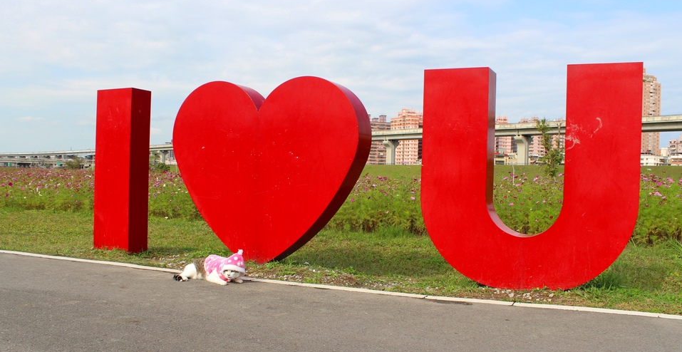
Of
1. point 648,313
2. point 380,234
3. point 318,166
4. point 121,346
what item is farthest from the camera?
point 380,234

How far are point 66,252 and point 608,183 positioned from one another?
749 centimetres

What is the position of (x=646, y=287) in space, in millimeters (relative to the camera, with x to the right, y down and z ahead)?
(3537, 1293, 6745)

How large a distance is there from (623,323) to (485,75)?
279cm

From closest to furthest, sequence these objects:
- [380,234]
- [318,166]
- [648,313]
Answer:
[648,313]
[318,166]
[380,234]

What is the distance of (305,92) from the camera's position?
23.8 ft

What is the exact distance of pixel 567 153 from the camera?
19.6 feet

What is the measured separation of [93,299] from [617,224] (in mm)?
5195

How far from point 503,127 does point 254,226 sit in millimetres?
30549

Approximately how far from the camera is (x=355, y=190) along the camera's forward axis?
516 inches

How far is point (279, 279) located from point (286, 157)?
1.55 metres

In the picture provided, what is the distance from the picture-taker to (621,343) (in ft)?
14.3

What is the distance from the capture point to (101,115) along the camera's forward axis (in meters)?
9.03

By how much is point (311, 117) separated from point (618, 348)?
428cm

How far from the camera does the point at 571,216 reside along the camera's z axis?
5931 millimetres

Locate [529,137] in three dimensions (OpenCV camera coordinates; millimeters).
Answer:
(11929, -2455, 36718)

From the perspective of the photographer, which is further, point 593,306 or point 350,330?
point 593,306

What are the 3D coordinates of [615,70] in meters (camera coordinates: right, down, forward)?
(2.72, -1.04, 5.76)

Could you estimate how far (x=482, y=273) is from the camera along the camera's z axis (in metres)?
6.34

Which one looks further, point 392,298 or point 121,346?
point 392,298

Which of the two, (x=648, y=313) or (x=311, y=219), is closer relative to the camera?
(x=648, y=313)

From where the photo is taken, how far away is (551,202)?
10433mm

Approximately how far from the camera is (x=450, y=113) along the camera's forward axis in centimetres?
639
